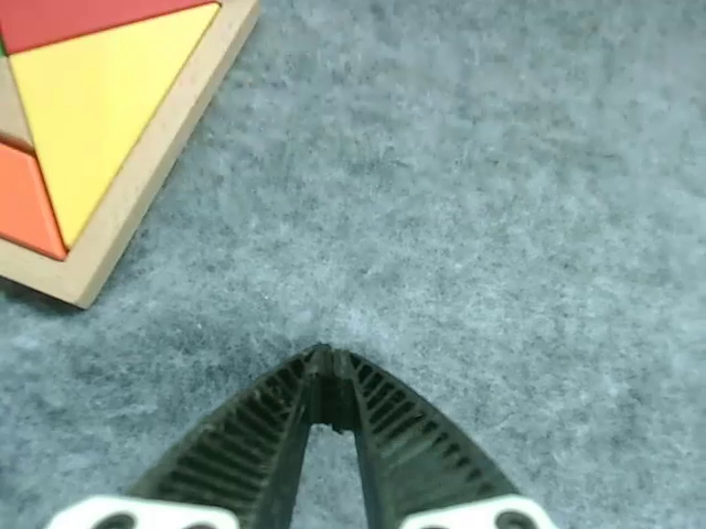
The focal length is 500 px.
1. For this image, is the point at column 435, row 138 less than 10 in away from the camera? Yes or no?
Yes
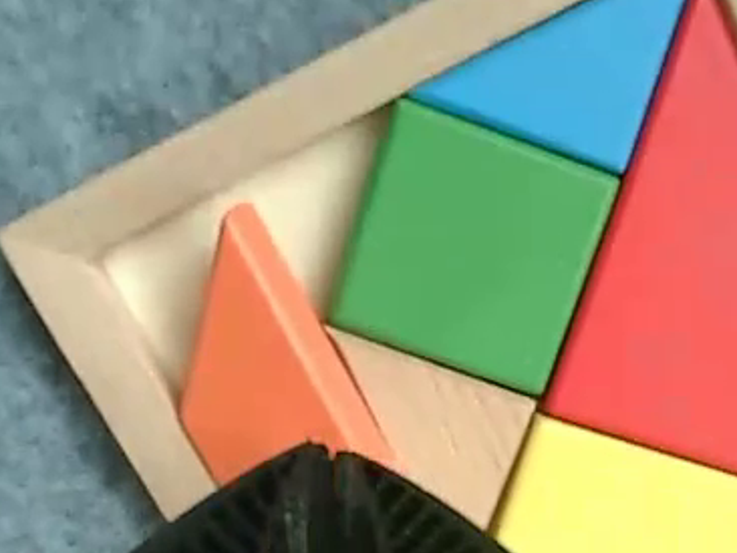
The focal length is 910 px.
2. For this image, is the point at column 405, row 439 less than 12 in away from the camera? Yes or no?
Yes
